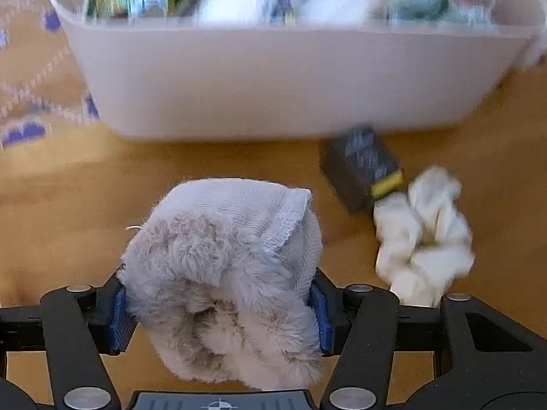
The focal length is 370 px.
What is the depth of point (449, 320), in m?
0.073
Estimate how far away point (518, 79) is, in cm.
28.1
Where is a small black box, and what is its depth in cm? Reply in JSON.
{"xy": [361, 166], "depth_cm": 21.3}
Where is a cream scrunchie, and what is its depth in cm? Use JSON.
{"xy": [424, 242], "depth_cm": 20.1}
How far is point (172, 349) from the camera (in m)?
0.115
